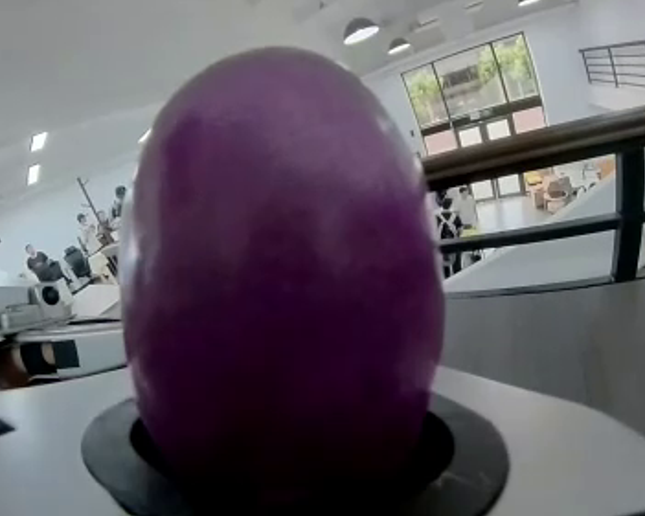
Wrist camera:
**Question:** Find the depth of the point at (469, 8). In centimeters, please. Roughly is fine. Leave out the unit.
**Answer:** 426

**Question:** Tell me if the eggplant near (280, 289) is nearer to the camera than 8 cm. Return a boolean.
**Answer:** True

**Question:** Tell me the distance from the camera to the point at (418, 33). In centimeters, please. Roughly is fine. Leave out the unit.
**Answer:** 514

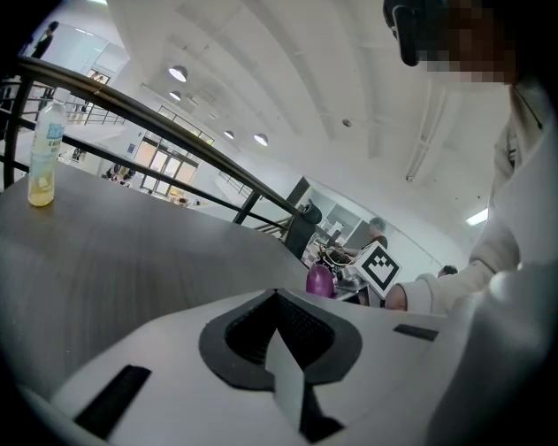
**Question:** Find the depth of the point at (182, 211). In centimeters, please. Roughly is fine. Leave out the unit.
**Answer:** 42

**Question:** Tell me if the eggplant near (318, 281) is nearer to the camera than 10 cm. Return a boolean.
**Answer:** False

**Question:** Tell me the distance from the camera to the point at (299, 193). In centimeters, please. Roughly is fine. Leave out the unit.
**Answer:** 528

